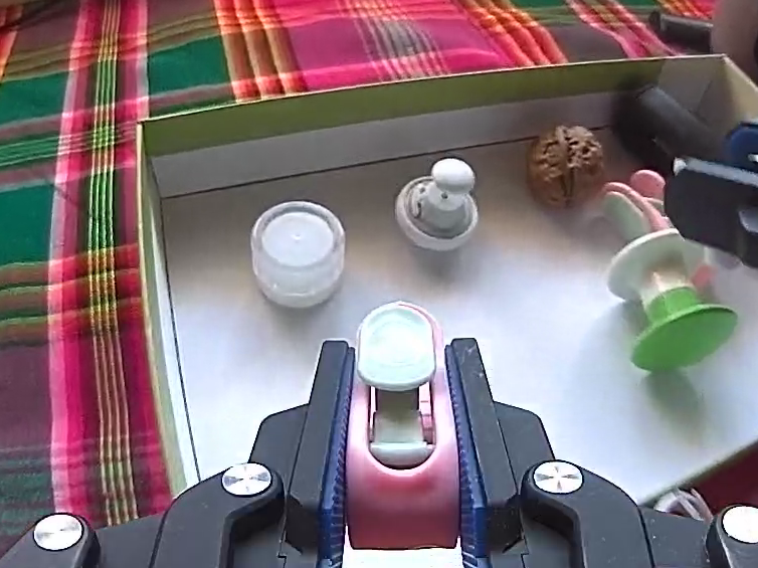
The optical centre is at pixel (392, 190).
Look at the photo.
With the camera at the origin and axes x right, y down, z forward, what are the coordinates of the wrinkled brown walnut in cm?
(5.6, -1.2, 20.0)

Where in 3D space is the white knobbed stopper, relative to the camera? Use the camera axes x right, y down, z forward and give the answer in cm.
(1.3, 0.2, 18.4)

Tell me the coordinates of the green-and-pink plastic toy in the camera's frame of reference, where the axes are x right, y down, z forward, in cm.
(7.7, 2.9, 16.2)

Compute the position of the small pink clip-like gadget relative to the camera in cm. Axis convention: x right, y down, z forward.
(0.1, 4.2, 8.6)

